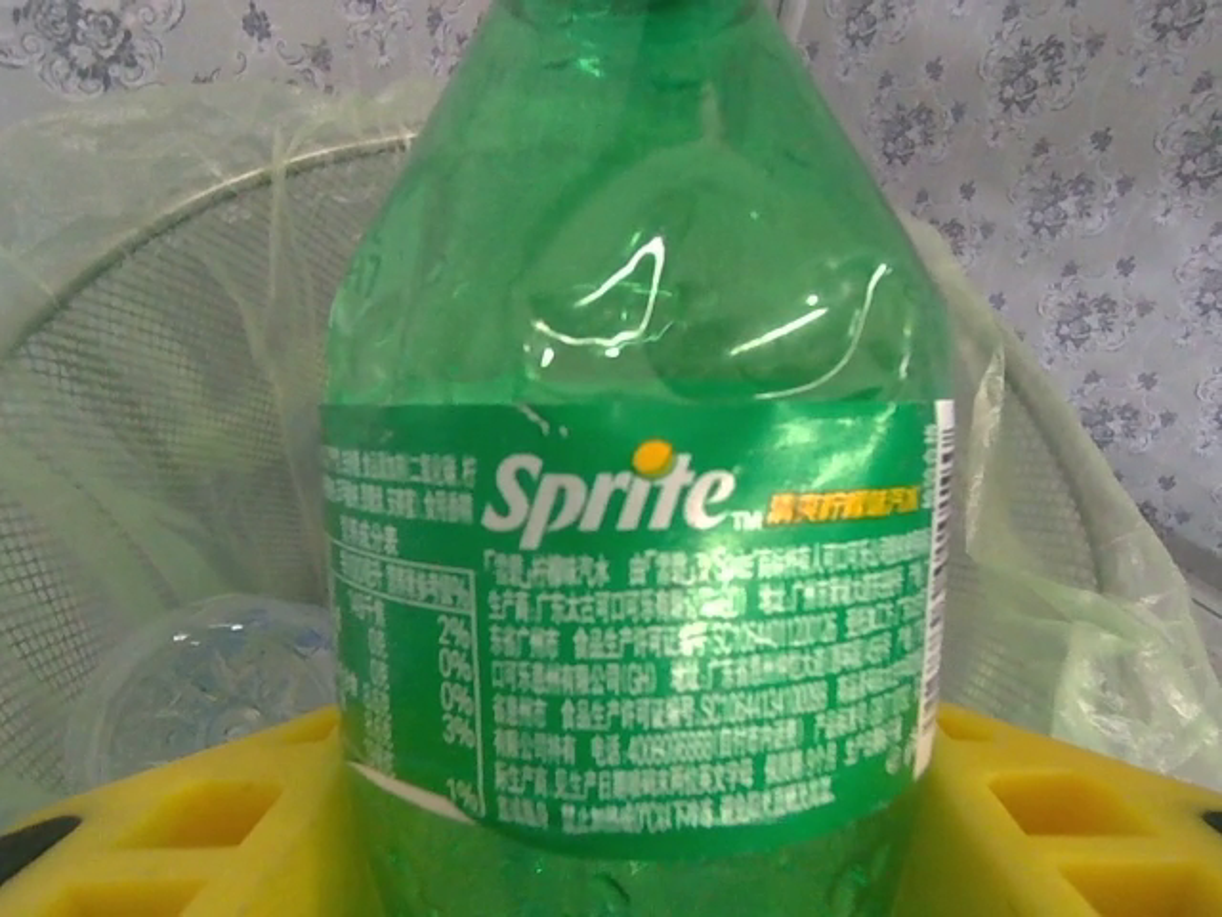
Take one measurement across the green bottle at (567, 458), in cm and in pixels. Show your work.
Physical size ~ 5.6 cm
Opposite edges: (325, 458), (949, 458)
Apparent size = 949 - 325 = 624 px
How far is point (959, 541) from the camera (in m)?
0.19
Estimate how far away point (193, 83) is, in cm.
28.5
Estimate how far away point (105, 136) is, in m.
0.19
